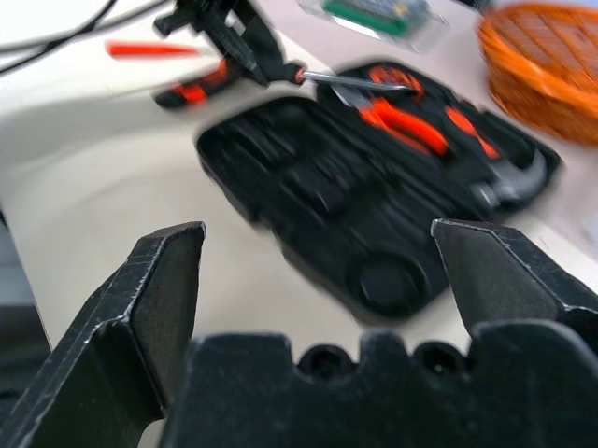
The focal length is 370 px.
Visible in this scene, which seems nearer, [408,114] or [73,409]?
[73,409]

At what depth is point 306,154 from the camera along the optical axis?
1.073 ft

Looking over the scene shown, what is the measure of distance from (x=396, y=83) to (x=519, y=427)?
0.409 metres

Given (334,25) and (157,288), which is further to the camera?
(334,25)

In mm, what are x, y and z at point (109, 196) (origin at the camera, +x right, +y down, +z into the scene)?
(-150, -22, 298)

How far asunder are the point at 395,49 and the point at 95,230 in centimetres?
44.8

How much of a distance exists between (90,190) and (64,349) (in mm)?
277

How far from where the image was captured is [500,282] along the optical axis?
7.6 centimetres

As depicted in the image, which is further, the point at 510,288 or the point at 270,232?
the point at 270,232

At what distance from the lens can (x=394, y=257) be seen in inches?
10.39

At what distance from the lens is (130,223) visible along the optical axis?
0.282m

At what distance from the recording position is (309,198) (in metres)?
0.291

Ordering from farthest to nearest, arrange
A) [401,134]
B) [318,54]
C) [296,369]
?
[318,54] > [401,134] > [296,369]

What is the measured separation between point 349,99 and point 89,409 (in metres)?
0.368

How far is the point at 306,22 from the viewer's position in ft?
1.800

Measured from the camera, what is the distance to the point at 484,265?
83mm

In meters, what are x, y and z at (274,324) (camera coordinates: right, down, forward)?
(-0.013, 0.065, 0.240)

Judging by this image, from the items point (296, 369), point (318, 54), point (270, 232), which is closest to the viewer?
point (296, 369)

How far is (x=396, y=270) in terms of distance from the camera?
0.858 ft

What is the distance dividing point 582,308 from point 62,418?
88 millimetres

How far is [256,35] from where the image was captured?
34.9cm

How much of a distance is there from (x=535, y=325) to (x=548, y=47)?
22.60 inches

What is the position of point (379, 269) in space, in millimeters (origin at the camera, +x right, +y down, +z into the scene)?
(60, 32, 259)
